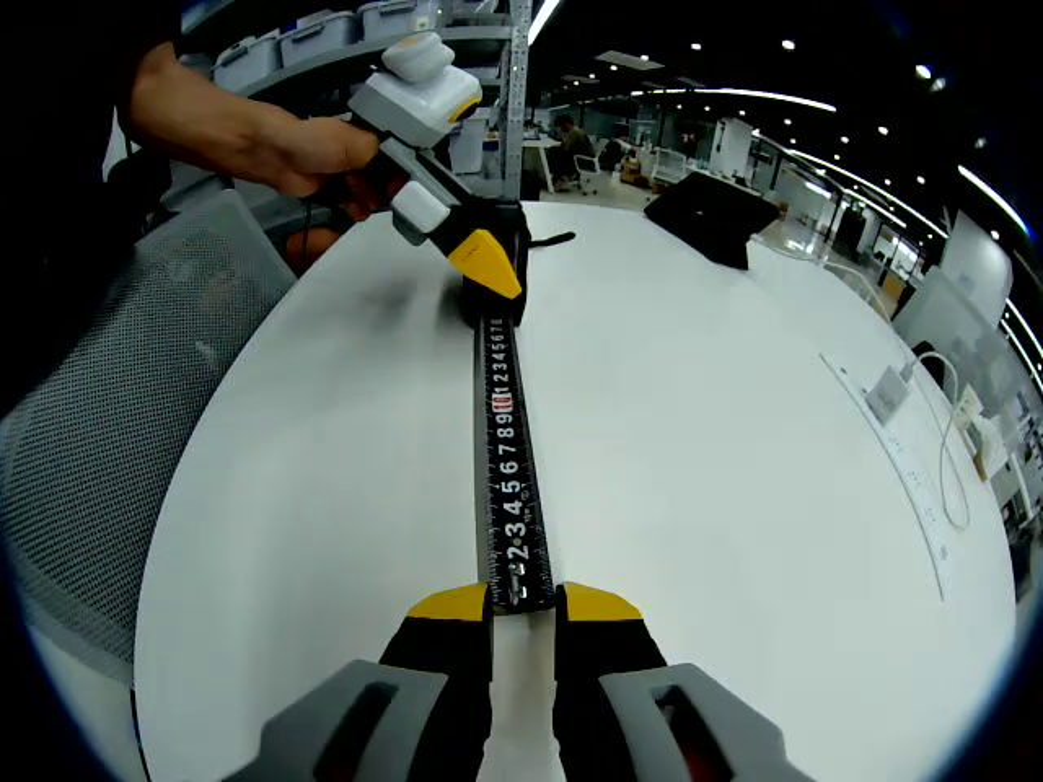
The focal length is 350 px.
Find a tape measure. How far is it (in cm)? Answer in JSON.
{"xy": [519, 579], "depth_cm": 11.3}
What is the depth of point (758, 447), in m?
0.19
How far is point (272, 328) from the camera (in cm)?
24.8
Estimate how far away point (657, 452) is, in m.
0.18
